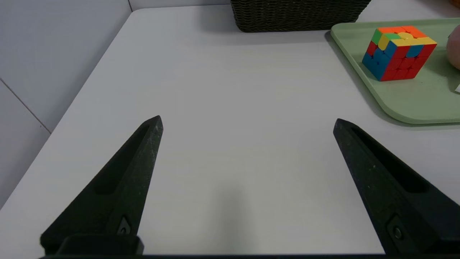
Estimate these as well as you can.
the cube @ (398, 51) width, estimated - 80 mm
